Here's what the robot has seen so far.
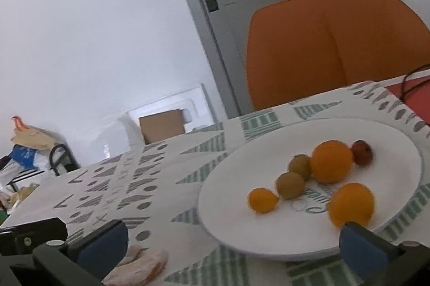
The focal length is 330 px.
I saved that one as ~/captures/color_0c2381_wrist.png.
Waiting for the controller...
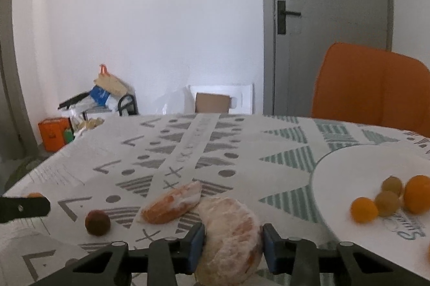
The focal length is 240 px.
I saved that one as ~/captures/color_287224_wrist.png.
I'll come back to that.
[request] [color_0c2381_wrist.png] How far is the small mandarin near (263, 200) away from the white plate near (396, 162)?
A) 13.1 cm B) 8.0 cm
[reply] A
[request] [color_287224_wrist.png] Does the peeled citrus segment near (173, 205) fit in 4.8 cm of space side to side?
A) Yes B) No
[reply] A
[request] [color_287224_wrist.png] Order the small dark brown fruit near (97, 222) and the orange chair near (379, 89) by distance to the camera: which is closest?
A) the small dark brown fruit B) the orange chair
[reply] A
